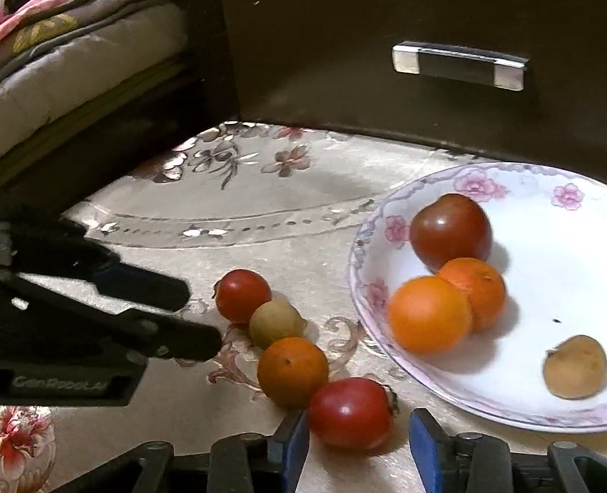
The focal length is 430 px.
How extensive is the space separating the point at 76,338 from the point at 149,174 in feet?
0.912

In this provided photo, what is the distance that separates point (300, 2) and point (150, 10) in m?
0.169

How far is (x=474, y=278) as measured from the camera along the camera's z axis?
17.4 centimetres

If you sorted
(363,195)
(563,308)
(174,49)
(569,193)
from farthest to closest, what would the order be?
(174,49) > (363,195) > (569,193) > (563,308)

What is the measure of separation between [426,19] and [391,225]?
0.153 meters

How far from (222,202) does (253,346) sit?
14.2 centimetres

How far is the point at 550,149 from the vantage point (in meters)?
0.252

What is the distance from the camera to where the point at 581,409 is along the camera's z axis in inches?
5.09

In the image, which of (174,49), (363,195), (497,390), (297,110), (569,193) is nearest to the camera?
(497,390)

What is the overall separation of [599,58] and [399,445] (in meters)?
0.246

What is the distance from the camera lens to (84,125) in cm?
35.9

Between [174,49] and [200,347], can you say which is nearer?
[200,347]

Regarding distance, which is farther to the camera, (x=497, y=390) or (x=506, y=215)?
(x=506, y=215)

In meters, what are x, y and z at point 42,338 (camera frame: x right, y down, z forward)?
(-0.081, 0.024, 0.112)

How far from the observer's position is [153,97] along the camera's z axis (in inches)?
16.18

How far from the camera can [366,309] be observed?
0.578 feet

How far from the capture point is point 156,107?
1.362 feet

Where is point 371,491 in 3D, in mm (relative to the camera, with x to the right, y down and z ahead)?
(24, 92, 143)

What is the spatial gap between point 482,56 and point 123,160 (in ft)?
1.070

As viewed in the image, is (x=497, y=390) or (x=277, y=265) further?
(x=277, y=265)

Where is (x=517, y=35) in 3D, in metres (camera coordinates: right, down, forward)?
(0.127, -0.140, 0.225)

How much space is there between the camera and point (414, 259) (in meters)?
0.221

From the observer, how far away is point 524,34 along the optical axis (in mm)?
222
